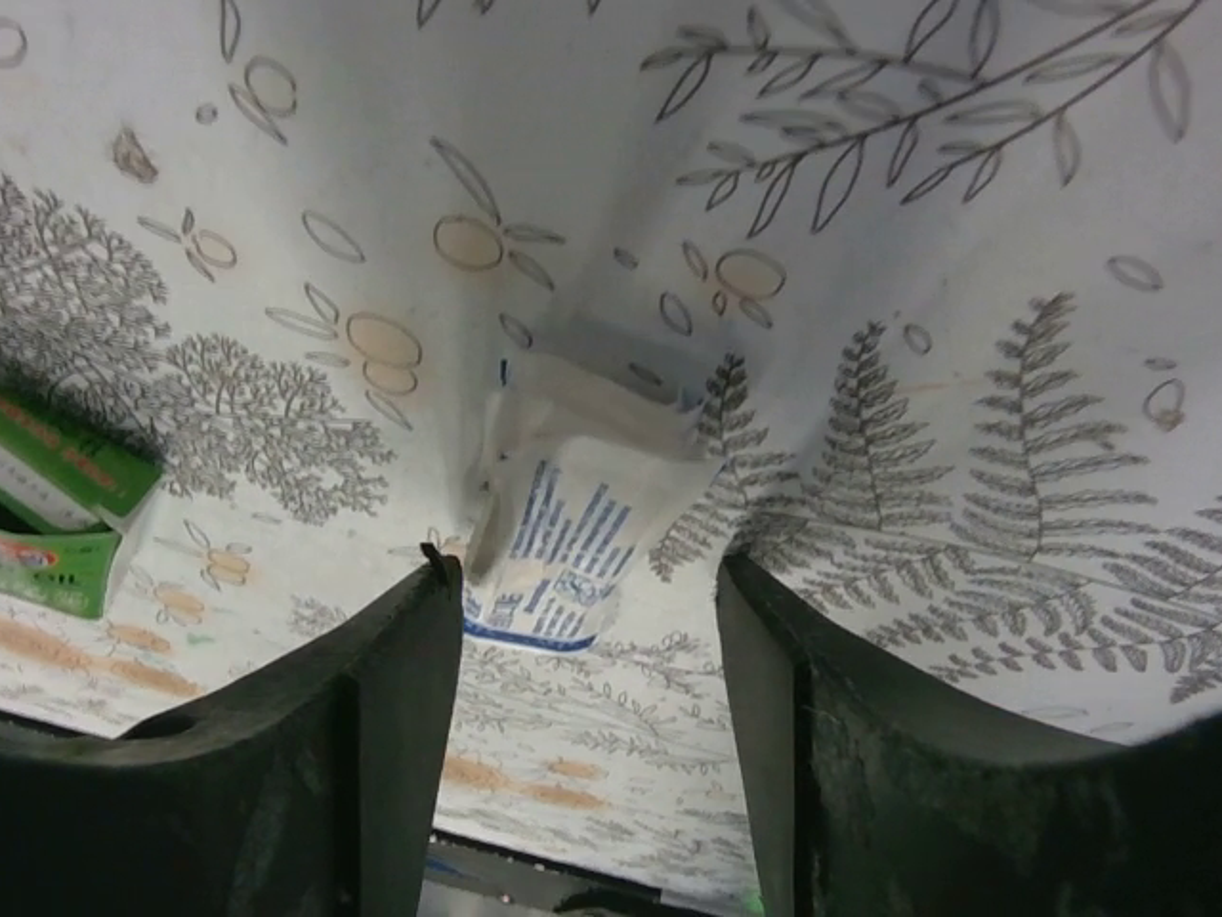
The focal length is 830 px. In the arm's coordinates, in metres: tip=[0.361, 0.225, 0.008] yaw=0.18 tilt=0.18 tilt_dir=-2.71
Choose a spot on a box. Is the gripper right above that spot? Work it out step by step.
Box: at (37, 488)
Where the gripper would land: (589, 569)
Gap right in the image ≈ -0.092 m
Gap up in the image ≈ 0.019 m
Image right, in the arm's axes = (cos(yaw), sin(yaw)) = (cos(0.18), sin(0.18)) = (0.984, 0.179)
Image up, in the arm's axes = (-sin(yaw), cos(yaw)) = (-0.179, 0.984)
Move = gap right * image right + gap up * image up = -0.092 * (0.984, 0.179) + 0.019 * (-0.179, 0.984) = (-0.094, 0.002) m
New position = tip + move = (0.361, 0.225) + (-0.094, 0.002) = (0.267, 0.227) m
Distance to move = sqrt((-0.094)^2 + 0.002^2) = 0.094 m
Lined up (within 0.02 m)? 0.094 >= 0.02, so no
